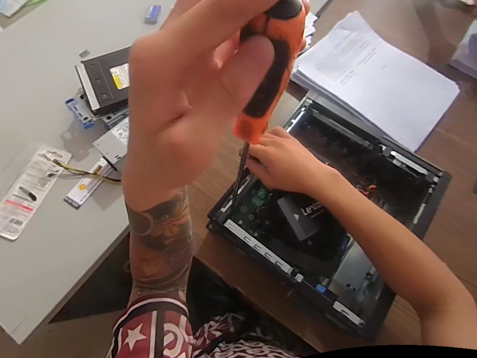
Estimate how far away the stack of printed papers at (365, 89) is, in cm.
59.4
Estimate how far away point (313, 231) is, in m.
0.413
